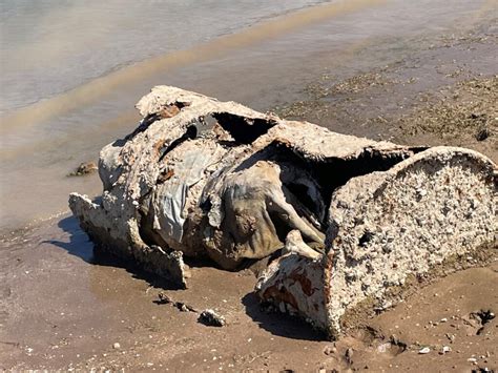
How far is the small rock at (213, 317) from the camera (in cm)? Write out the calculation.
Opposite edges: (200, 313), (225, 325)
True size ≈ 20.3 cm
Size in pixels = √((225 - 200)² + (325 - 313)²) = 28 px
Focal length ≈ 770 px
Depth = focal length × true size / size in pixels = 770 × 20.3 / 28 = 558.2 cm
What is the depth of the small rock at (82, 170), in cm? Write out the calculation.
Opposite edges: (66, 175), (97, 167)
True size ≈ 39.0 cm
Size in pixels = √((97 - 66)² + (175 - 167)²) = 32 px
Depth = focal length × true size / size in pixels = 770 × 39.0 / 32 = 938.4 cm
